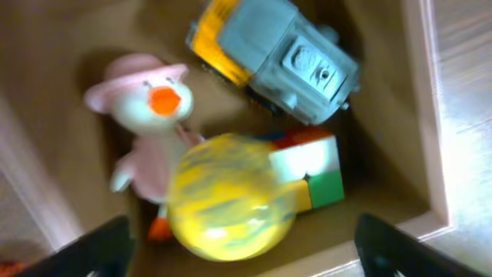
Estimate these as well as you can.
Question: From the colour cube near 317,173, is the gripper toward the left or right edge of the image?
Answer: left

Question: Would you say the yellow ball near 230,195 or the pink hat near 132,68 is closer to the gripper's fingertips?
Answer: yellow ball

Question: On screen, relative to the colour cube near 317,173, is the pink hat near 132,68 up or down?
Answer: up

